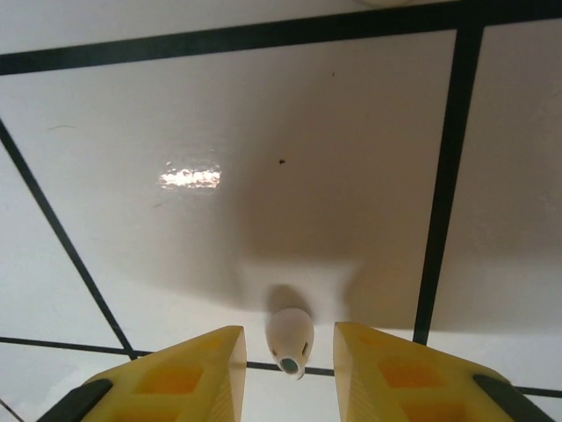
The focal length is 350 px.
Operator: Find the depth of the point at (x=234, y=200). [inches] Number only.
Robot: 3.2
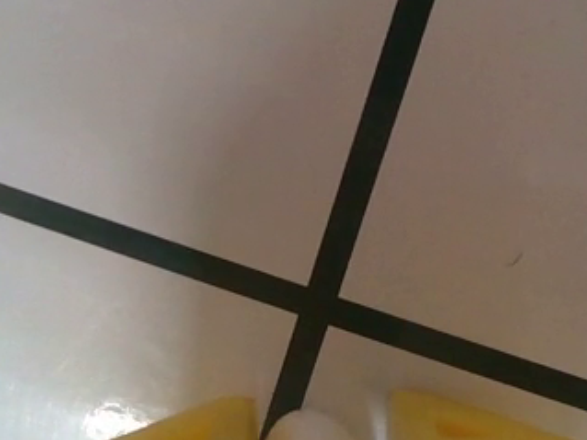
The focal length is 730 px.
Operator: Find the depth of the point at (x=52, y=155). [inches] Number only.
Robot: 3.6
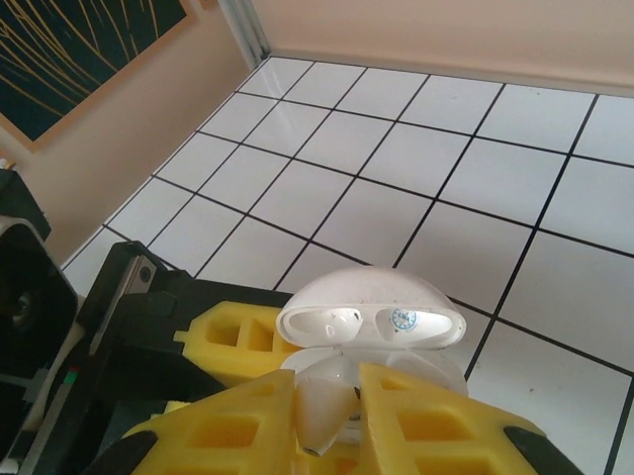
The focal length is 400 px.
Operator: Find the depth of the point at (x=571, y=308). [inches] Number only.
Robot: 12.6
